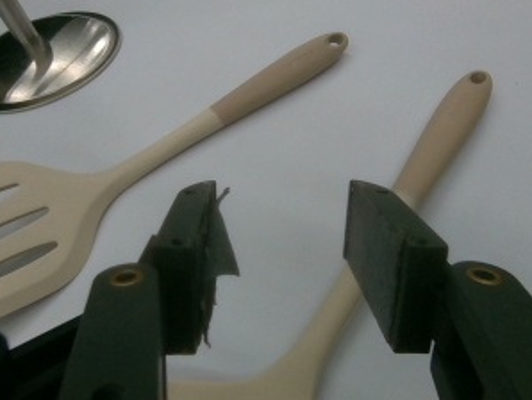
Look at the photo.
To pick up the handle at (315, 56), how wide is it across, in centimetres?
2.1 cm

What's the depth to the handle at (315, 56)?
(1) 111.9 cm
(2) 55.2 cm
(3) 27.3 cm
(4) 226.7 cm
(3)

